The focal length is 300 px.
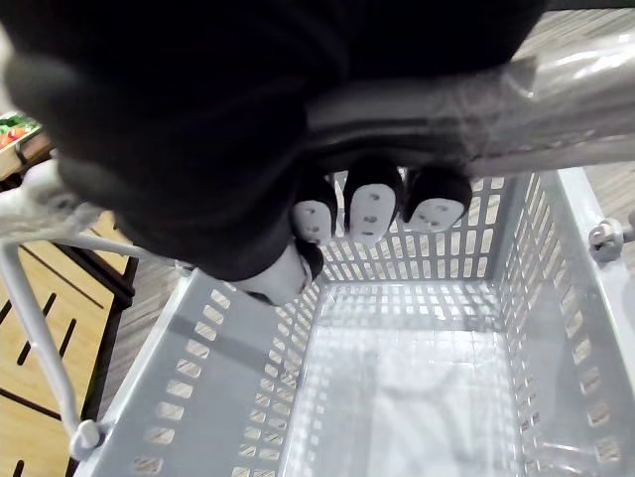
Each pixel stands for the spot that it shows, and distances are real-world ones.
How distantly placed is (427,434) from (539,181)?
0.250 metres

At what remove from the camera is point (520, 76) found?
0.204ft

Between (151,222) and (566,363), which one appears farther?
(566,363)

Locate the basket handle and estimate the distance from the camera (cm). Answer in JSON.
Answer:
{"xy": [446, 94], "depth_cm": 6.6}

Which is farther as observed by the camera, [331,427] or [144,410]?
[331,427]

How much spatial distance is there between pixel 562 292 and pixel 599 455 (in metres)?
0.087

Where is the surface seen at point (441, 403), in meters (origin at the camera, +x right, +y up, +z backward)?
(0.135, -0.157, -0.307)

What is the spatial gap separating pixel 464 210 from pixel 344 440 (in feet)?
1.029

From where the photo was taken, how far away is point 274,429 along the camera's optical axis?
30.8cm

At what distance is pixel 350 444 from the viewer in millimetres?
310

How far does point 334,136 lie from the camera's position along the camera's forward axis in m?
0.075

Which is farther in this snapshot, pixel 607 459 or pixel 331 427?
pixel 331 427

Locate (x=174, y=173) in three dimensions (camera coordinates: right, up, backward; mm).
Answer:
(-25, 14, -55)

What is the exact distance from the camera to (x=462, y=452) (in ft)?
0.915

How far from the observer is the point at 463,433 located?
0.286 meters

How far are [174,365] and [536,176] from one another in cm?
29.5

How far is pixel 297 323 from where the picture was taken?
1.195ft

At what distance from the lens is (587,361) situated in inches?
6.09
